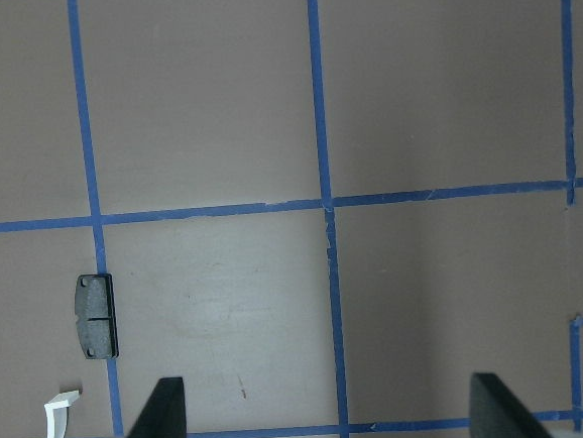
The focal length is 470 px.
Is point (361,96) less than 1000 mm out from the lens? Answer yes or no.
yes
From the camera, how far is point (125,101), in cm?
Looking through the camera, point (125,101) is about 47.3 cm away.
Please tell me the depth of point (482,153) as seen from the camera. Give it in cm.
The camera sees point (482,153) at a depth of 46.7 cm.
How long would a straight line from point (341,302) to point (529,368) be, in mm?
As the crow flies, point (341,302) to point (529,368) is 204 mm.
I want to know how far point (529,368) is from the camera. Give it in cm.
From where the picture was taken, point (529,368) is about 48.3 cm away.
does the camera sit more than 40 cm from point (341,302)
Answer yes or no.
yes
